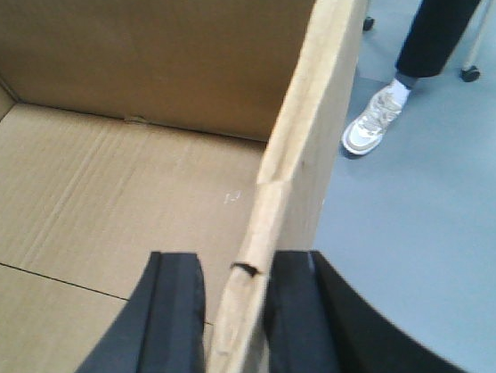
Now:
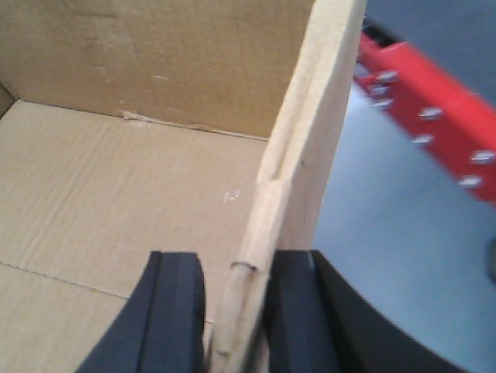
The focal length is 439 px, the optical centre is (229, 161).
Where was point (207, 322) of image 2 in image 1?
[207, 323]
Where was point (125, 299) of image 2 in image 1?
[125, 300]
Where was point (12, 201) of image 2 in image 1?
[13, 202]
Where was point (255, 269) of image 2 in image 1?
moved
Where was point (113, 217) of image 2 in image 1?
[113, 218]
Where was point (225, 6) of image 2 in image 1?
[226, 8]
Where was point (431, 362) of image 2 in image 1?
on the gripper
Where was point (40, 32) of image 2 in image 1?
[41, 34]
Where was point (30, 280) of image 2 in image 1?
[31, 281]
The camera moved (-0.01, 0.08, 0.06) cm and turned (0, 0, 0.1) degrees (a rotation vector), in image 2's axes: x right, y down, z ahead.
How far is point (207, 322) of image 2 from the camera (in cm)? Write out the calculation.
Match in image 1: (207, 323)
Lens distortion: small
Corrected for the turn = (207, 323) rotated by (0, 0, -0.1) degrees = (207, 323)
Disparity in y = 323 - 322 = 1 px, too small to triangulate
Depth by eye ≈ 28.0 cm
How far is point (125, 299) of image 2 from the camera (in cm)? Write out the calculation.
Match in image 1: (125, 300)
Lens distortion: small
Corrected for the turn = (125, 300) rotated by (0, 0, -0.1) degrees = (125, 300)
Disparity in y = 300 - 299 = 1 px, too small to triangulate
Depth by eye ≈ 29.4 cm
